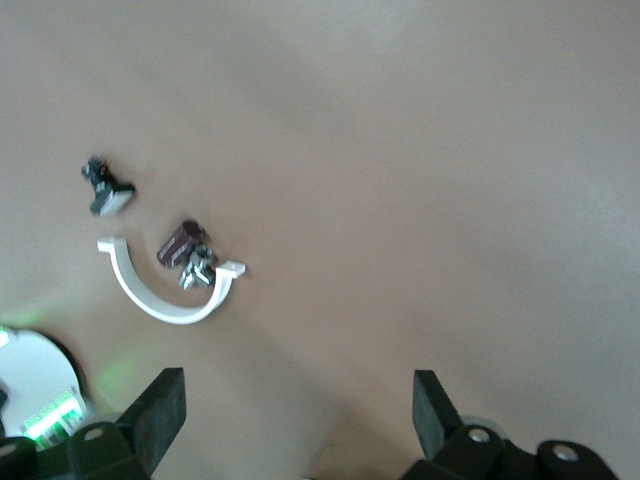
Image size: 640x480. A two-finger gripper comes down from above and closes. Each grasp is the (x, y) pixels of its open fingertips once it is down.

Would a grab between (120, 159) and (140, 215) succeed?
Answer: No

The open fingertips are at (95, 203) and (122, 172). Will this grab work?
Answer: Yes

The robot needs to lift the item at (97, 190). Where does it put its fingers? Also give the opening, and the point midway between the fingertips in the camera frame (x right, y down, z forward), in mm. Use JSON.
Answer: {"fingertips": [[80, 162], [124, 212]], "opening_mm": 80, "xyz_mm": [-269, -69, 469]}

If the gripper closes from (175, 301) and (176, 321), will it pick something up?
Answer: Yes

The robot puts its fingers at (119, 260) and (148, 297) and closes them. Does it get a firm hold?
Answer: No

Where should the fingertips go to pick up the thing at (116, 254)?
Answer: [[172, 295], [177, 325]]

